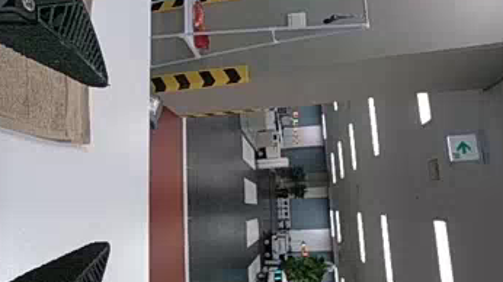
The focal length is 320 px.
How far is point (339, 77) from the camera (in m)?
2.308
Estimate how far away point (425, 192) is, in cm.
401.1
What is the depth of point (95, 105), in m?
0.455
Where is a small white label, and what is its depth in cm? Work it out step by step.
Pixel: (463, 144)
Edge pixels: (463, 136), (464, 160)
Apparent size = √((464 - 463)² + (160 - 136)²) = 24 px
Physical size ≈ 21.5 cm
Distance = focal length × physical size / apparent size = 320 × 21.5 / 24 = 286.7 cm
